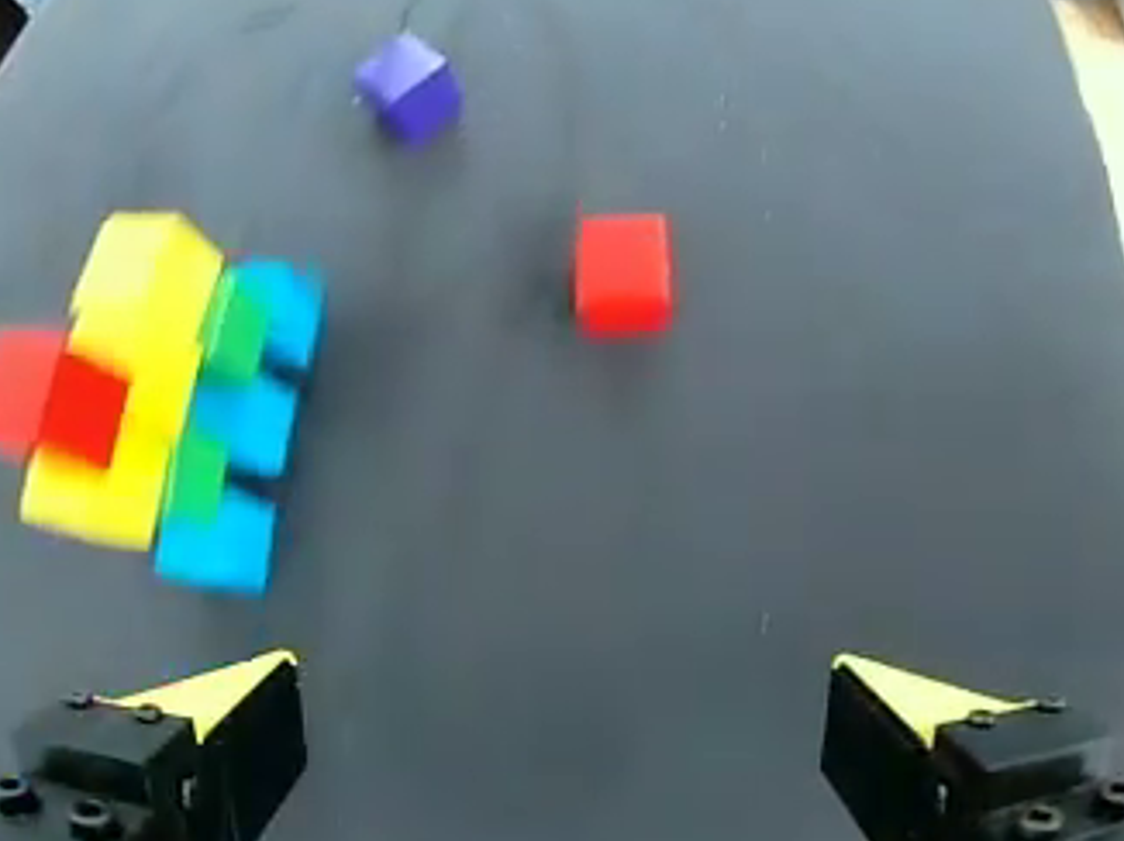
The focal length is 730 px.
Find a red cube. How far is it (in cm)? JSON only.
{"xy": [622, 256], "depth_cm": 23.1}
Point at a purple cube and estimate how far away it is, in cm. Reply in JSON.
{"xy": [408, 84], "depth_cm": 26.6}
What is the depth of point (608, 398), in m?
0.25
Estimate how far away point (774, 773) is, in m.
0.20
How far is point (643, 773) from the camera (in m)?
0.21
